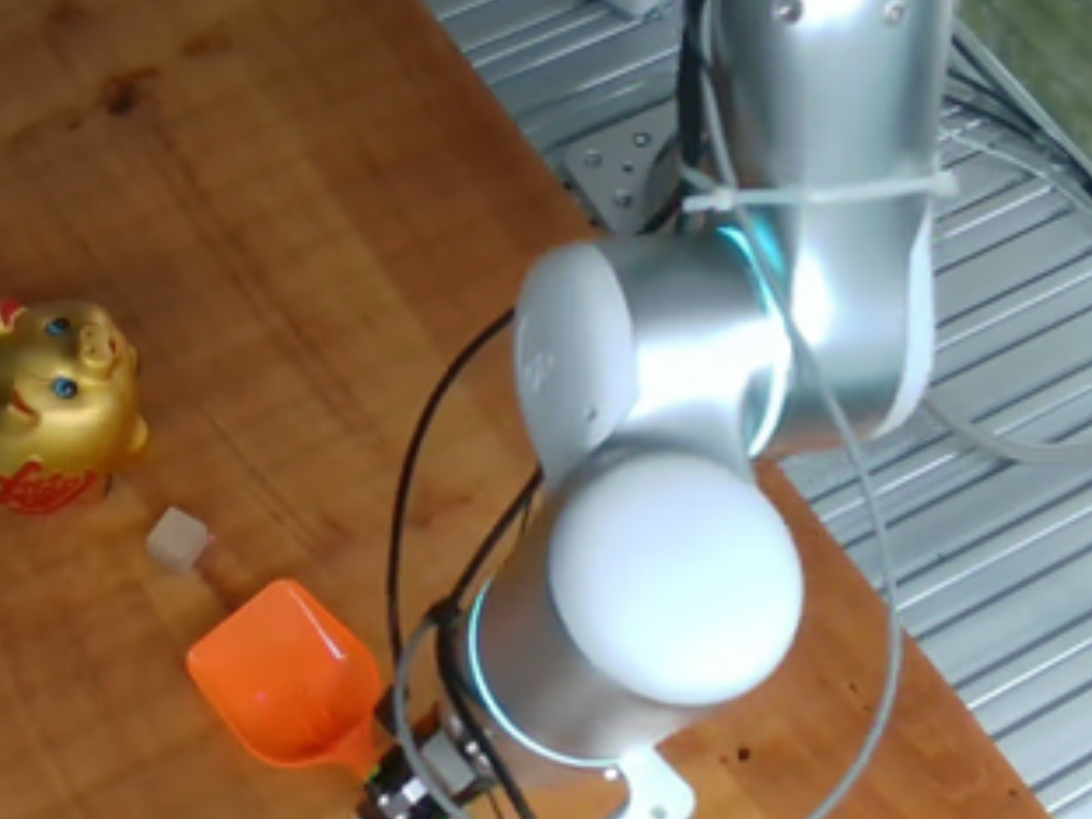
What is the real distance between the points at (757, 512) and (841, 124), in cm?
16.9
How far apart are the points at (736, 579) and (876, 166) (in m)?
0.19
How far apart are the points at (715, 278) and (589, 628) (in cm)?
16.8
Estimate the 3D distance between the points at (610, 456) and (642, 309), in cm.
9.6
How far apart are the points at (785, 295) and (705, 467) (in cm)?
13.2
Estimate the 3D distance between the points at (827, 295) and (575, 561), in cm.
17.7
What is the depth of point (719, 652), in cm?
53.2
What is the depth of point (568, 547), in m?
0.56
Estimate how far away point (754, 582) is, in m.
0.54
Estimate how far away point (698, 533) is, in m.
0.54
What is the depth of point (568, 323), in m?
0.63
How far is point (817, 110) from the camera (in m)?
0.61
